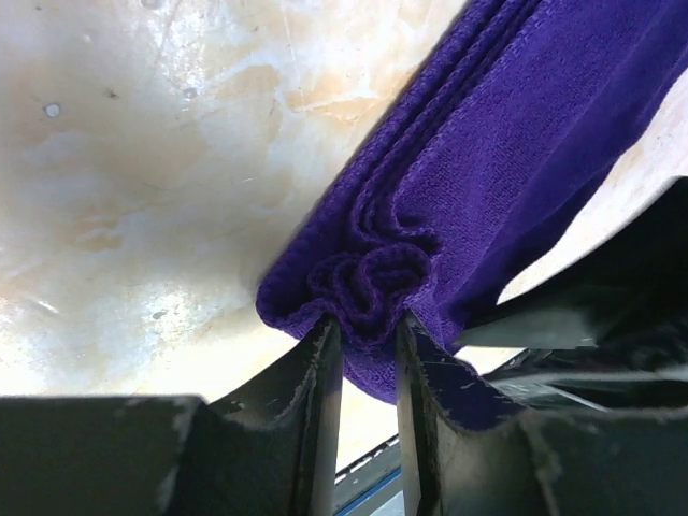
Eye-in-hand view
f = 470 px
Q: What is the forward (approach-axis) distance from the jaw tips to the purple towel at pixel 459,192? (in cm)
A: 3 centimetres.
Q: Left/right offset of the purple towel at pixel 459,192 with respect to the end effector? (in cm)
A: Right 3 centimetres.
